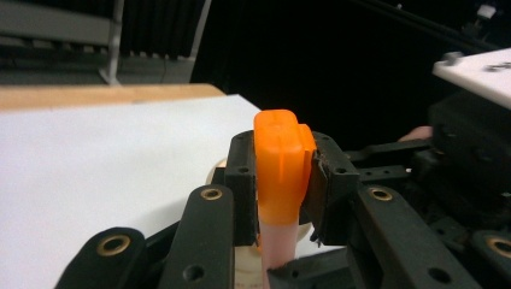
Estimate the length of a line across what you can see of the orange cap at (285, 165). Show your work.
True size ≈ 5.0 cm
Edge pixels: (285, 110), (285, 223)
Size in pixels = 223 - 110 = 113 px
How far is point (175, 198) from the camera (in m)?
0.313
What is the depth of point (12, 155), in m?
0.276
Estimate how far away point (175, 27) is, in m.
2.282
